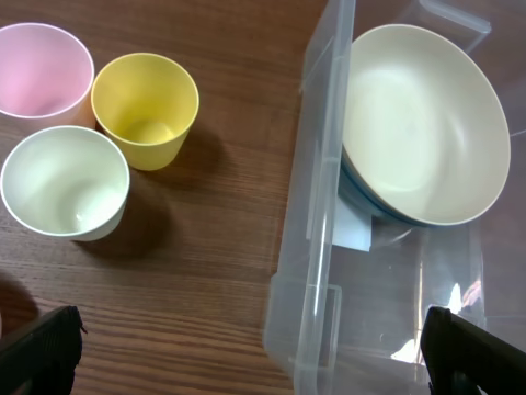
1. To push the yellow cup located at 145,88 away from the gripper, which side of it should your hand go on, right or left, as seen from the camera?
Right
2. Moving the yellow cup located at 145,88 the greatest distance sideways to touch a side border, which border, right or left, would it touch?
Right
